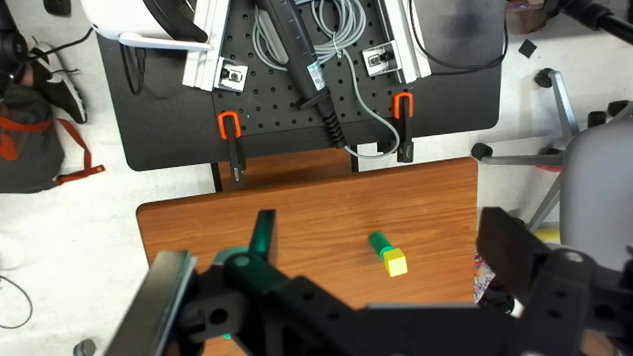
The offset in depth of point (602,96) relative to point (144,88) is 101.3 cm.
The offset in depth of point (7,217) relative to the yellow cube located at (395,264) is 69.8 cm.
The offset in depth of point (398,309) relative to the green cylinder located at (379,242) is -56.2 cm.
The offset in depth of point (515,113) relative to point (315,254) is 85.9 cm.
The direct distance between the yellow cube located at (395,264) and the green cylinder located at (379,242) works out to 5.9 cm.
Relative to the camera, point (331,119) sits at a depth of 58.5 cm.
